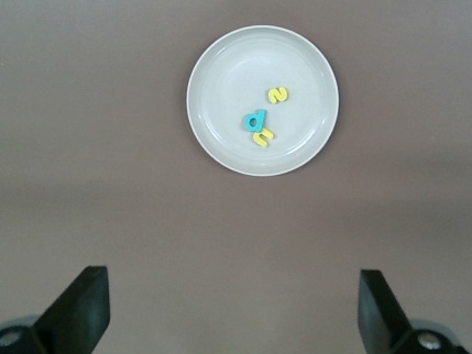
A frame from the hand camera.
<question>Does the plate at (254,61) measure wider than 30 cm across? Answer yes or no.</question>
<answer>no</answer>
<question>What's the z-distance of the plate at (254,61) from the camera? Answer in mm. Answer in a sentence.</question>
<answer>The distance between the lens and the plate at (254,61) is 564 mm.</answer>
